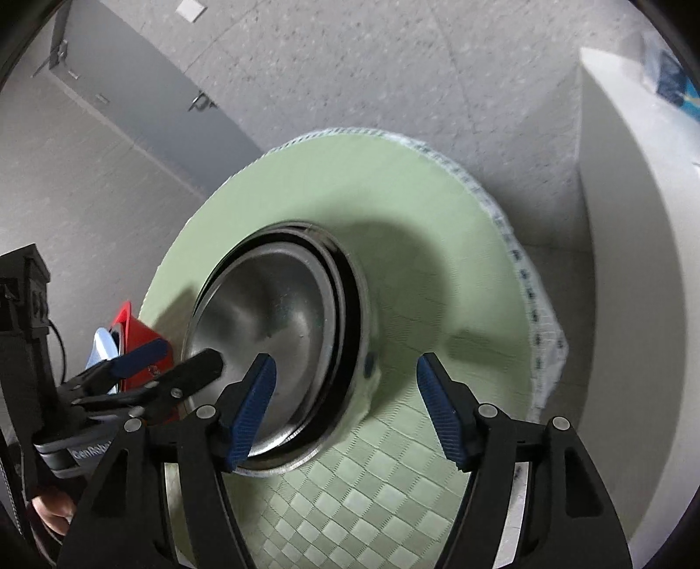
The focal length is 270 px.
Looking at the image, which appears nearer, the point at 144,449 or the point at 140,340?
the point at 144,449

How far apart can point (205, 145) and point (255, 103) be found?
0.629 meters

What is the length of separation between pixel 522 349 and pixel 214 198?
48.2 cm

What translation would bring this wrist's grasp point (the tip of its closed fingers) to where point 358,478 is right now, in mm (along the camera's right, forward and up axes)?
(8, 14, -86)

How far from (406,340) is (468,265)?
0.210 ft

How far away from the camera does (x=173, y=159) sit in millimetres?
1396

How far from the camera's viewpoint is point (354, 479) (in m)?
0.144

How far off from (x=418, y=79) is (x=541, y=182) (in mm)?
510

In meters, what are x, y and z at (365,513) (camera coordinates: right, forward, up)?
(0.014, 0.129, -0.145)

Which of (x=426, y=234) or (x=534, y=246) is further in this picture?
(x=534, y=246)

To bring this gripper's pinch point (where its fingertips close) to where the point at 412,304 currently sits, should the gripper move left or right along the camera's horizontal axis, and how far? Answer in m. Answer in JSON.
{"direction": "right", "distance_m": 0.045}

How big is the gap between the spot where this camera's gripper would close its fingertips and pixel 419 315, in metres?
0.066

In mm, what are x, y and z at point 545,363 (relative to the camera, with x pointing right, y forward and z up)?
(120, 124, -44)

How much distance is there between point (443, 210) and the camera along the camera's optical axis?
0.613 feet

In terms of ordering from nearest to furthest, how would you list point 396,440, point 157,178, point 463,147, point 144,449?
point 144,449, point 396,440, point 463,147, point 157,178

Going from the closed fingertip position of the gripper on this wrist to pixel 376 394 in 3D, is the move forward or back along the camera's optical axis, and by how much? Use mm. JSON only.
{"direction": "forward", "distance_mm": 33}

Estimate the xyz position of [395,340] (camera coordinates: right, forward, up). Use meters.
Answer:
(0.034, 0.171, -0.033)

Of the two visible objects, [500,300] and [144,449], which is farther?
[500,300]

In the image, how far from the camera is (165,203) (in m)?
1.493

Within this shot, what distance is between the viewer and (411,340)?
166 mm

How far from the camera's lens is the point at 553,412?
2.069 feet

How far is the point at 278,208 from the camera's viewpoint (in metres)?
0.296

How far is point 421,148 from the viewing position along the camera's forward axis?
0.726ft

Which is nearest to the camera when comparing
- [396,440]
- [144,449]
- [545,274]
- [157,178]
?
[144,449]

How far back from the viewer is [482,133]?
2.024ft

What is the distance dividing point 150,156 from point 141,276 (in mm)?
818

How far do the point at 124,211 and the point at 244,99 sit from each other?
3.880 ft
